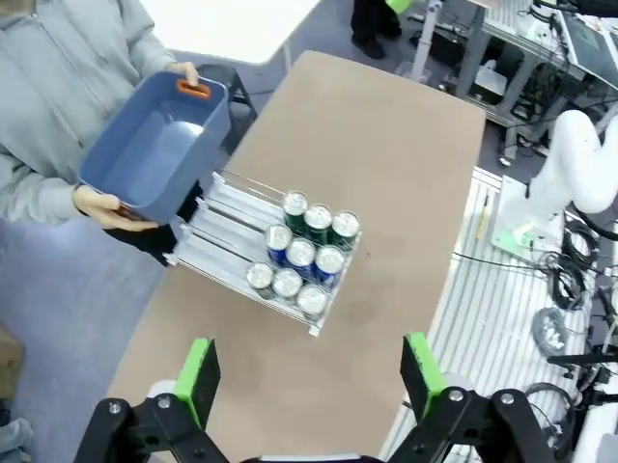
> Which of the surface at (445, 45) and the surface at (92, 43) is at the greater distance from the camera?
the surface at (445, 45)
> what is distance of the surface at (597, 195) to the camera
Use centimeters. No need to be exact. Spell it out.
fifty-five centimetres
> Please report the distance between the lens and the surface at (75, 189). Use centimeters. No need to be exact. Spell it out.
fifty centimetres
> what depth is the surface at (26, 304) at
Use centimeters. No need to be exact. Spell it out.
one hundred sixty-two centimetres
